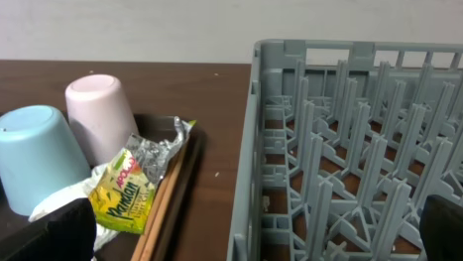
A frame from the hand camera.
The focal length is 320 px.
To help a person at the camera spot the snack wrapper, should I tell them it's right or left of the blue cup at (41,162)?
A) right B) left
A) right
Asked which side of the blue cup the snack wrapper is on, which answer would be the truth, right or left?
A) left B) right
B) right
